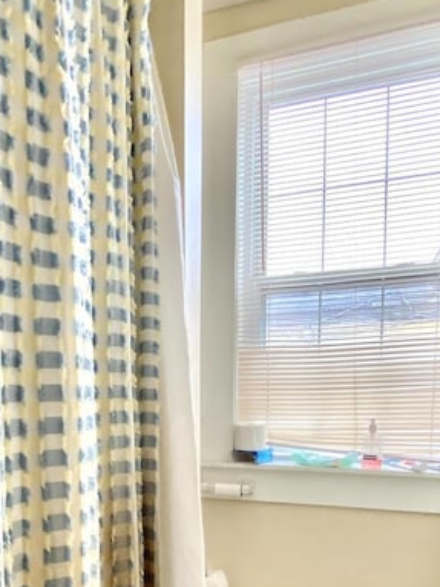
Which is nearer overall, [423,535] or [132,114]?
[132,114]

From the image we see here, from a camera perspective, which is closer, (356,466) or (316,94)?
(356,466)

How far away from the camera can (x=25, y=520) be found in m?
0.73

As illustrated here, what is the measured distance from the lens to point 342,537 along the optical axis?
1.91m

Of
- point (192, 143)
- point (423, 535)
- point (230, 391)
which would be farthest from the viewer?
point (230, 391)

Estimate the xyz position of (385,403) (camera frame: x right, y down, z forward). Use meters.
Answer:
(0.61, 0.43, 2.03)

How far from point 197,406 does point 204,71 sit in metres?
1.66

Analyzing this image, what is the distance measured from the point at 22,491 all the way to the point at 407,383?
5.30 ft

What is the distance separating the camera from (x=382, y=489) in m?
1.89

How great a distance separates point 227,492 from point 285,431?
340 mm

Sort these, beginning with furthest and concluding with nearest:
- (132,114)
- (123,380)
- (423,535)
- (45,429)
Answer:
(423,535) → (132,114) → (123,380) → (45,429)

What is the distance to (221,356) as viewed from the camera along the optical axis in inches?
88.1

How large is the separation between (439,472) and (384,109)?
1317 millimetres

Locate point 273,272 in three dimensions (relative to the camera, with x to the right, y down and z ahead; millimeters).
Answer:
(204, -52, 2265)

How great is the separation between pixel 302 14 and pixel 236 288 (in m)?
1.01

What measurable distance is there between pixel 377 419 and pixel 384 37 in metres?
1.36

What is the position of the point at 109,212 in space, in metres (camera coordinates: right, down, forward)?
(-0.20, -0.13, 1.03)

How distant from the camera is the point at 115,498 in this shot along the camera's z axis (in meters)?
0.94

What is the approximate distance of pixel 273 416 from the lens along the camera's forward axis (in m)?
2.14

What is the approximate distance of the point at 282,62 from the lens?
2.39m

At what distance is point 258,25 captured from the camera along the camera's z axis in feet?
7.94

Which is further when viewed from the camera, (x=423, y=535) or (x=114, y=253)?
(x=423, y=535)

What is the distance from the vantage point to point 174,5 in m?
1.44
